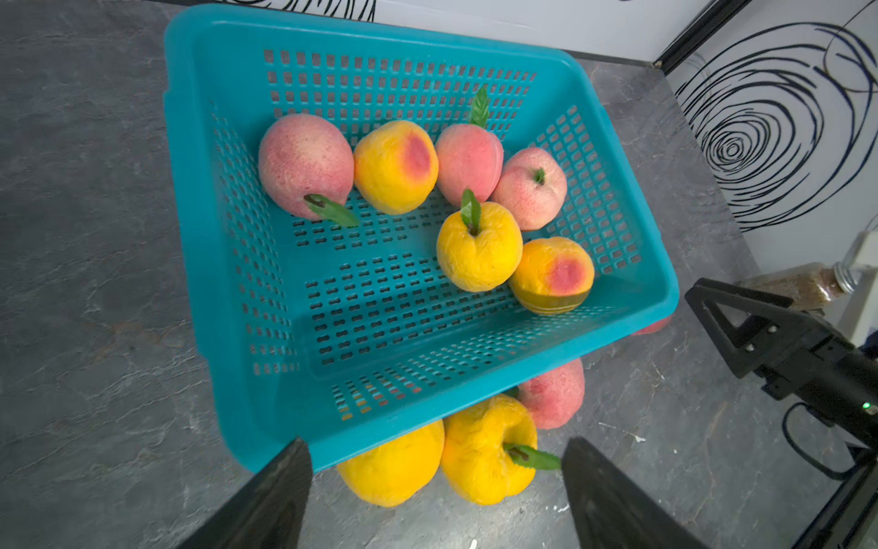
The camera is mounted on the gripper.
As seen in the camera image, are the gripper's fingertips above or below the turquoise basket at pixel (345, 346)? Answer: Below.
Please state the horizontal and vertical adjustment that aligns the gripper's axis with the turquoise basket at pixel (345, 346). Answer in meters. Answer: Left 0.078 meters, down 0.081 meters.
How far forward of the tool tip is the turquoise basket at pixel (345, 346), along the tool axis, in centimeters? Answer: About 15.0 centimeters.
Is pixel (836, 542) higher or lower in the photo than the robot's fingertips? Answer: Lower.
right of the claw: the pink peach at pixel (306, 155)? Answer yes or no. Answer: No.
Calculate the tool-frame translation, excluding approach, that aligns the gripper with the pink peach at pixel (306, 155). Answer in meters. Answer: Left 0.092 meters, up 0.062 meters.
